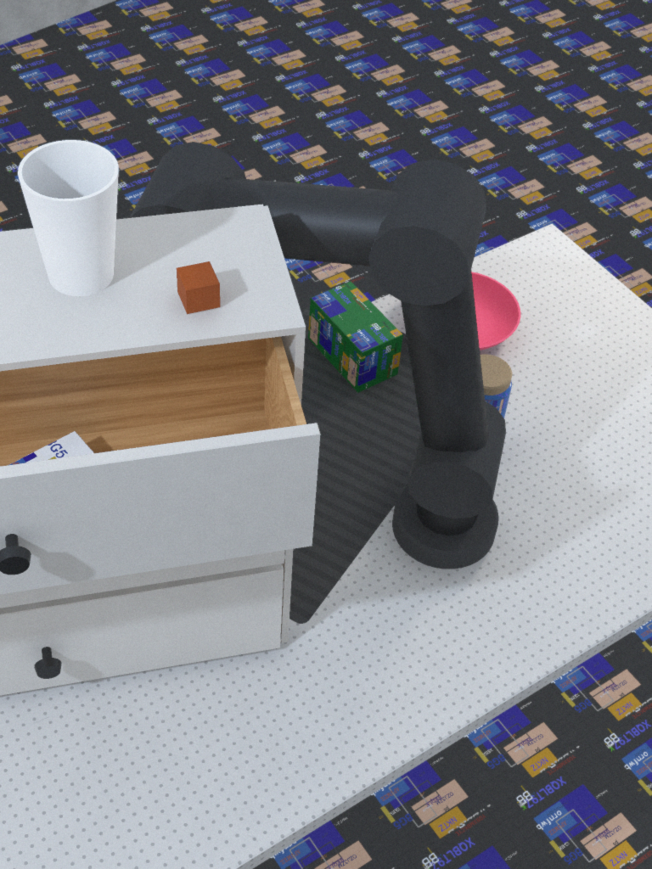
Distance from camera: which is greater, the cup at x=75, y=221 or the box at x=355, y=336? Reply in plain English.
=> The box lies farther out.
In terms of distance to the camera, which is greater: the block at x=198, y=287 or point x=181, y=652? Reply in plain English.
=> It's point x=181, y=652.
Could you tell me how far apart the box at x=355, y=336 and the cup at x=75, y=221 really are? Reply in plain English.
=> It comes to 0.69 meters.
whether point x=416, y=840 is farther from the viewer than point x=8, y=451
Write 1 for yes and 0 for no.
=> 1
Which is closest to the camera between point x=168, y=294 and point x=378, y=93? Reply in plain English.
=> I'd say point x=168, y=294.
